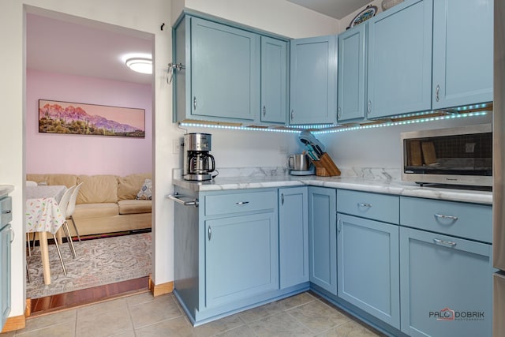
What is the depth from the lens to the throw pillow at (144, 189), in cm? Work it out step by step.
Edge pixels: (146, 178), (146, 199)
Actual span parallel to the image plane ≈ 35.9 cm
Apparent span = 199 - 178 = 21 px
Focal length ≈ 280 px
Depth = focal length * actual span / apparent span = 280 * 35.9 / 21 = 478.7 cm
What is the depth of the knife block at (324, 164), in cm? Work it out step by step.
Edge pixels: (315, 172), (340, 172)
Actual span parallel to the image plane ≈ 24.1 cm
Apparent span = 340 - 315 = 25 px
Depth = focal length * actual span / apparent span = 280 * 24.1 / 25 = 269.9 cm
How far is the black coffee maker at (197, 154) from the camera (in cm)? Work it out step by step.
Edge pixels: (200, 132), (200, 181)
Actual span parallel to the image plane ≈ 38.3 cm
Apparent span = 181 - 132 = 49 px
Depth = focal length * actual span / apparent span = 280 * 38.3 / 49 = 218.9 cm
